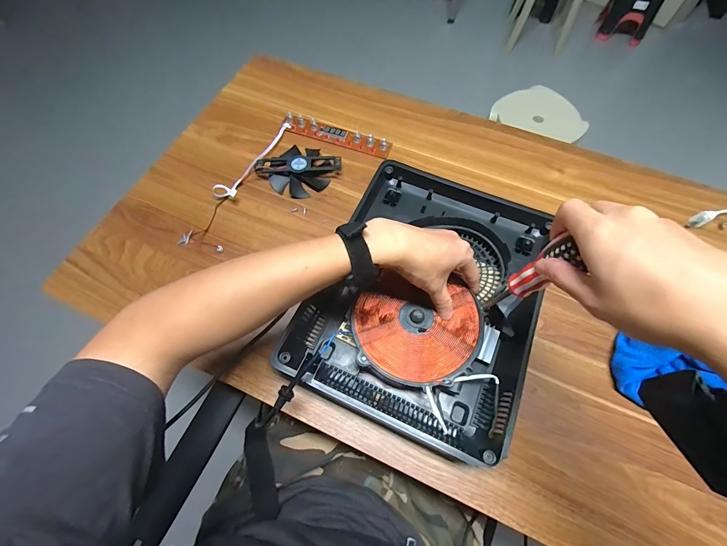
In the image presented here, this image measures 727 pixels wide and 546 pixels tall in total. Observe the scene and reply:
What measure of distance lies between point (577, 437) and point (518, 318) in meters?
0.154

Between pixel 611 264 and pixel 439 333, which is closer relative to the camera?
pixel 611 264

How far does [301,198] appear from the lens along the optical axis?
0.546 m

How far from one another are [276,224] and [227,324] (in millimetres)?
271

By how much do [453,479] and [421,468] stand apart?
3.7cm

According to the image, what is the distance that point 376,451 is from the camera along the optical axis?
39.6 cm

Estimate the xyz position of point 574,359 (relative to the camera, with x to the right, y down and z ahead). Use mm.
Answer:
(280, 115, 443)

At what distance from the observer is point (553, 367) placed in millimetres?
437

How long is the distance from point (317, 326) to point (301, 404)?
0.100 meters

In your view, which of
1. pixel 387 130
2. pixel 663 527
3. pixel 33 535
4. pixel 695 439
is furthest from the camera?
pixel 387 130

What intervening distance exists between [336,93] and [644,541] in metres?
0.798

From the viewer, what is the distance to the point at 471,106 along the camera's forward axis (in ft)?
6.342

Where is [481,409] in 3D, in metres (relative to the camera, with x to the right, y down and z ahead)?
(0.141, 0.162, 0.397)

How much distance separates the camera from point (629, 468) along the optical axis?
388mm

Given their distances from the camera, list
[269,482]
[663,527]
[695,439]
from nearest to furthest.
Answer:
[695,439], [663,527], [269,482]

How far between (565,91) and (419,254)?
256.0 cm

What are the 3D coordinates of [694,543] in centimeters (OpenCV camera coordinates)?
(35.7, 29.1, 36.0)

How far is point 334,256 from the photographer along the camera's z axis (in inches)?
12.31

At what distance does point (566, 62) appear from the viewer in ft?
6.969

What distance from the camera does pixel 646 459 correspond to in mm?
391

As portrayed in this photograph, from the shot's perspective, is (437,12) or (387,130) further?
(437,12)

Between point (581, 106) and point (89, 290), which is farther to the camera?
point (581, 106)

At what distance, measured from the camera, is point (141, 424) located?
0.798 feet
